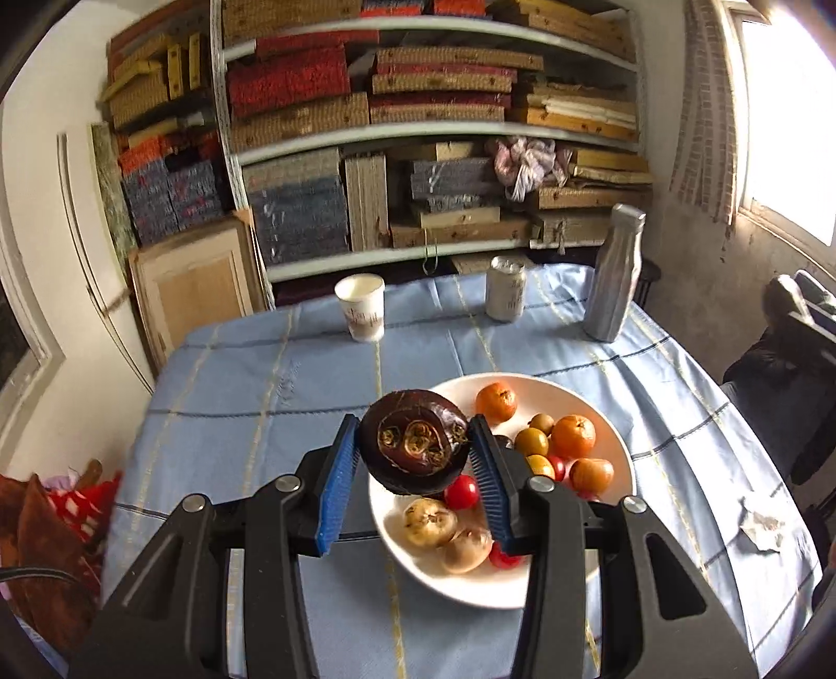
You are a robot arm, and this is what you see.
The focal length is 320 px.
What's the length of the vector from the white plate at (489, 588) to the metal bottle at (619, 255), in meters? -> Roughly 0.435 m.
how long the paper cup in real life
Measure in meters. -> I make the paper cup about 0.104 m.
Set the gripper width for the paper cup: how wide is it, in meters? -> 0.060 m wide.
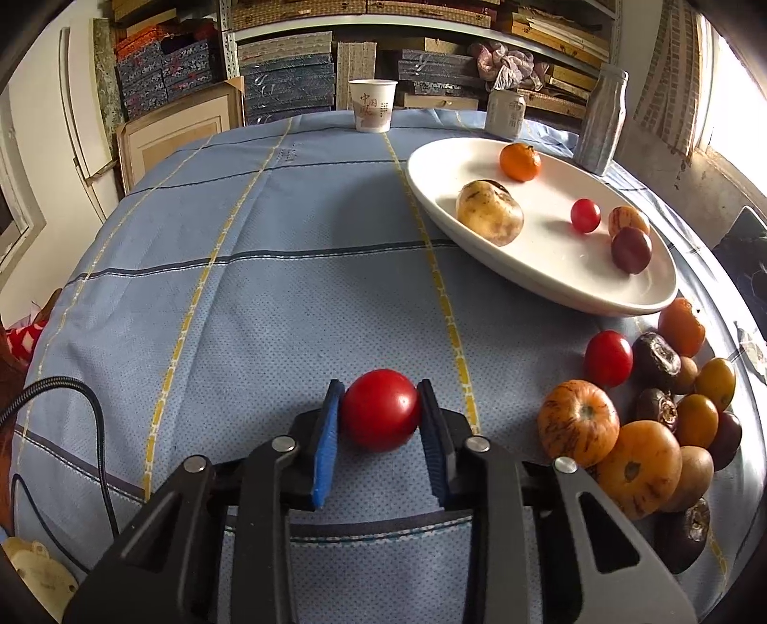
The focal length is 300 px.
What's the length of the vector from the small red cherry tomato at (584, 213) to the round glossy red tomato at (379, 406), in meters? -> Roughly 0.235 m.
Set the gripper width for the round glossy red tomato at (379, 406): how wide is it, in meters? -> 0.029 m wide.
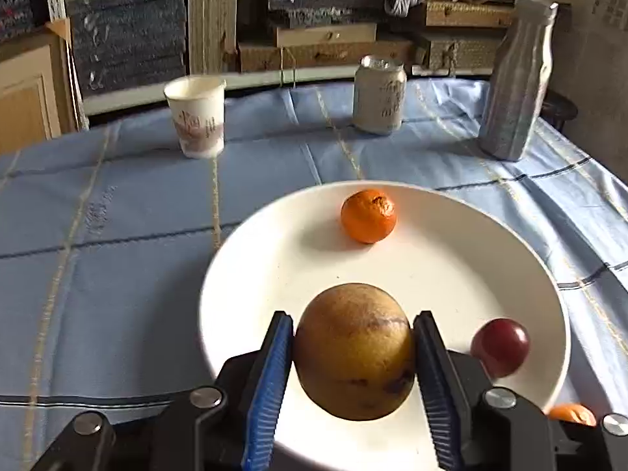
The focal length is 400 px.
What's the length of the vector from the can at (380, 82) to the white plate at (452, 261), in meters? -> Roughly 0.247 m.
